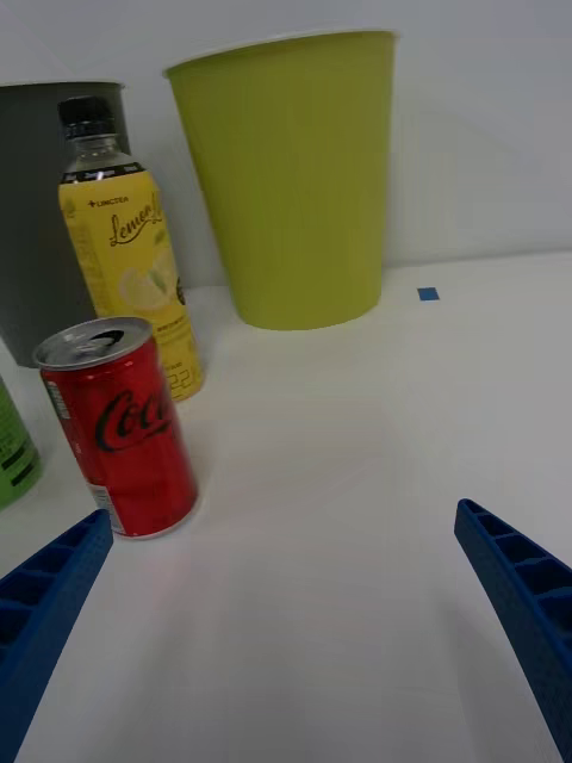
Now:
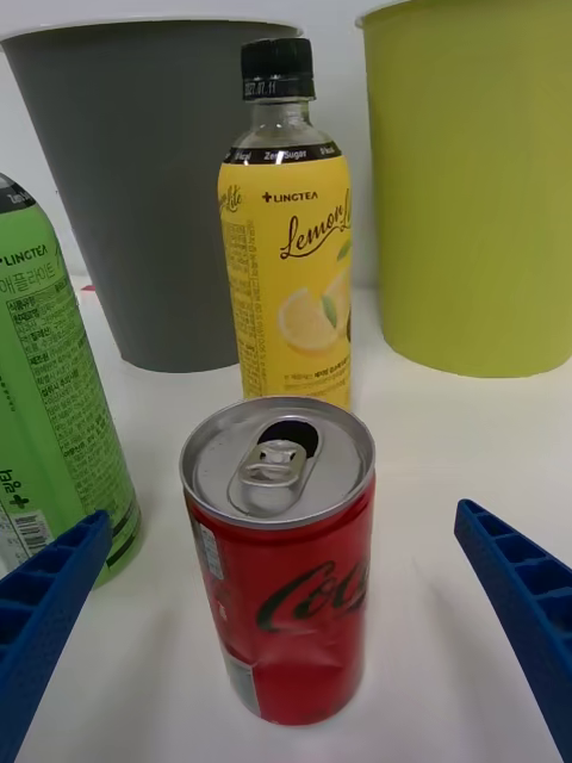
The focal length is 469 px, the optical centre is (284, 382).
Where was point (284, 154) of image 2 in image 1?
[100, 173]
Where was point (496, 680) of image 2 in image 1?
[285, 490]
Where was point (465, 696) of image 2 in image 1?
[264, 502]
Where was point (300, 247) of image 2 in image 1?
[124, 236]
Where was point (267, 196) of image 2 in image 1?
[91, 203]
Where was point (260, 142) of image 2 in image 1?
[82, 167]
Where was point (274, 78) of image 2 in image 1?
[84, 123]
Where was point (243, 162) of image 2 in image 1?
[73, 182]
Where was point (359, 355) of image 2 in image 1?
[217, 330]
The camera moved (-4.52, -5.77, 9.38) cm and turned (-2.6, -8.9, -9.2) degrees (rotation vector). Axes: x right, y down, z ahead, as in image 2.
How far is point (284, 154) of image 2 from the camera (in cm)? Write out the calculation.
Same point in image 1: (100, 173)
Lens distortion: small
Without the rotation = (100, 173) rotated by (2.6, 8.9, 9.2) degrees = (212, 136)
Disparity in x = 212 - 284 = -72 px
Pixels from centre = 212 - 284 = -72 px
Depth = (focal length * move right - pixels from centre * move ahead) / disparity = (469 * (-4.52) - (-72) * 9.38) / (-72) = (-2119.88 - (-675.36)) / (-72) = -1444.52 / (-72) = 20.1 cm
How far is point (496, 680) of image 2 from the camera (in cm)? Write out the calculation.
Same point in image 1: (285, 490)
Lens distortion: small
Without the rotation = (285, 490) rotated by (2.6, 8.9, 9.2) degrees = (342, 473)
Disparity in y = 473 - 680 = -207 px
Pixels from centre = 473 - 382 = 91 px
Depth = (focal length * move down - pixels from centre * move ahead) / disparity = (469 * (-5.77) - 91 * 9.38) / (-207) = (-2706.13 - 853.58) / (-207) = -3559.71 / (-207) = 17.2 cm
